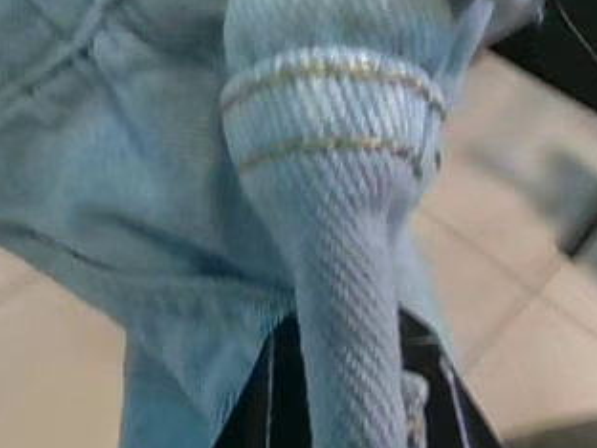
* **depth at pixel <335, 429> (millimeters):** 67
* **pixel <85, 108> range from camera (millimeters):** 121
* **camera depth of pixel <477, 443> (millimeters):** 73
